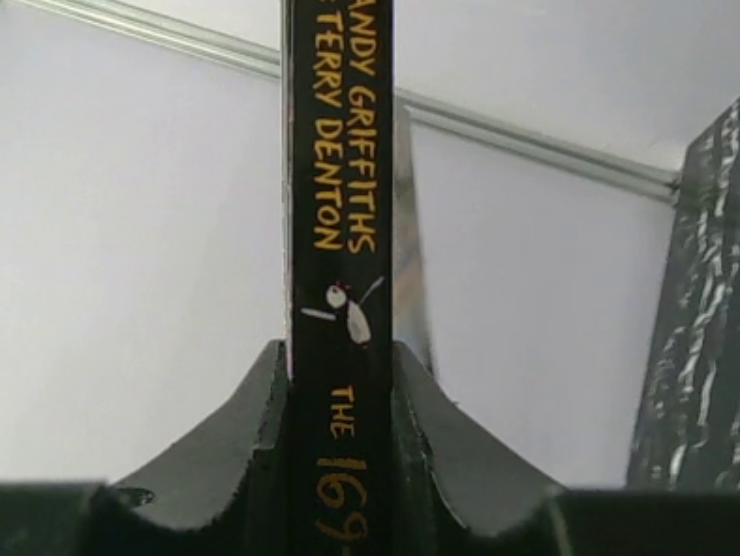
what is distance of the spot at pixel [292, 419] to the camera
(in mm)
112 mm

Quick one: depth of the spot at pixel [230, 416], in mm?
103 mm

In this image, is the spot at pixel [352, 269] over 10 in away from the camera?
nope

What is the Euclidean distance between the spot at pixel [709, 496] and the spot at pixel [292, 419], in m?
0.083 m

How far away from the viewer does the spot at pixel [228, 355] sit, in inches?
33.9 in

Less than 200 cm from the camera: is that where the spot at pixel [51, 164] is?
yep

